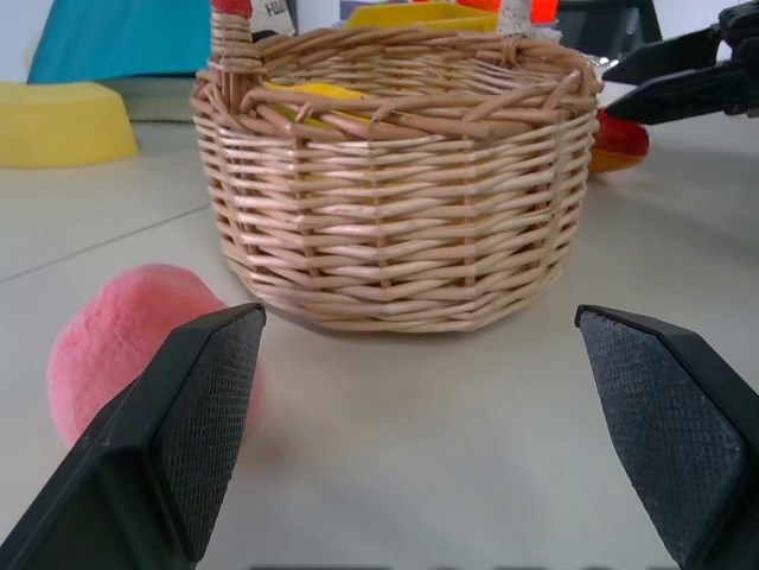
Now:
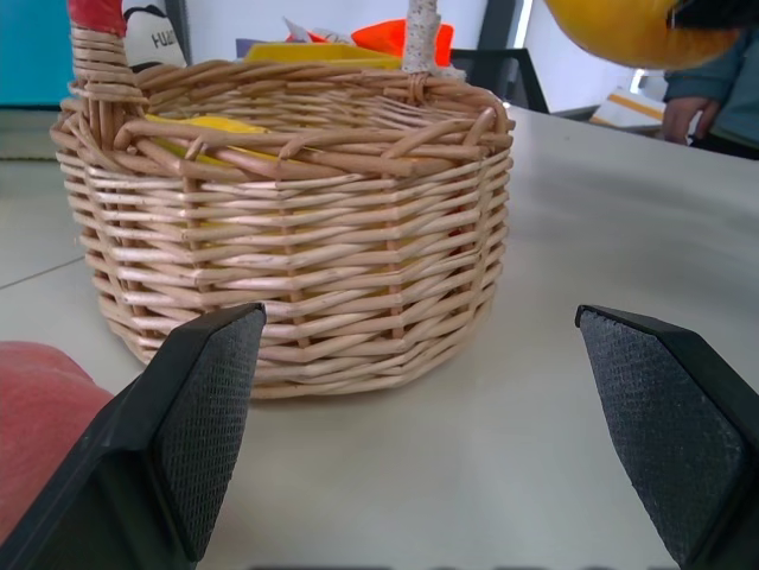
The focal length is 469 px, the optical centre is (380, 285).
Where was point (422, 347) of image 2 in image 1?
[491, 297]
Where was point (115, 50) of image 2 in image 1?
[243, 29]
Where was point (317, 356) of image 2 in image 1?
[396, 297]
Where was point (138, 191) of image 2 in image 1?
[256, 148]
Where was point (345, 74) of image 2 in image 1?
[441, 37]
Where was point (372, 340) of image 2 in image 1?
[446, 286]
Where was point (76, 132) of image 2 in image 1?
[211, 99]
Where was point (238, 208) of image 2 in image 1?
[336, 164]
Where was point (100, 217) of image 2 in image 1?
[225, 170]
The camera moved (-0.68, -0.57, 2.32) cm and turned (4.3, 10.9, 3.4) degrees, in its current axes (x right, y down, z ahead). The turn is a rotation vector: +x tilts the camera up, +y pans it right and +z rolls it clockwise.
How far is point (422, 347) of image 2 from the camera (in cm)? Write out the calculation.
Match in image 1: (491, 297)
Lens distortion: small
Corrected for the turn = (491, 297) rotated by (-4.3, -10.9, -3.4) degrees = (402, 328)
Parallax in x = 402 − 422 = -20 px
Pixels from centre = 402 − 380 = 22 px
Depth = (focal length × move right − pixels from centre × move ahead) ÷ parallax = (469 × (-0.68) − 22 × 2.32) ÷ (-20) = (-318.92 − 51.04) ÷ (-20) = -369.96 ÷ (-20) = 18.5 cm
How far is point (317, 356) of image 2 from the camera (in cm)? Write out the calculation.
Match in image 1: (396, 297)
Lens distortion: small
Corrected for the turn = (396, 297) rotated by (-4.3, -10.9, -3.4) degrees = (308, 334)
Parallax in y = 334 − 356 = -22 px
Pixels from centre = 334 − 285 = 49 px
Depth = (focal length × move down − pixels from centre × move ahead) ÷ parallax = (469 × (-0.57) − 49 × 2.32) ÷ (-22) = (-267.33 − 113.68) ÷ (-22) = -381.01 ÷ (-22) = 17.3 cm
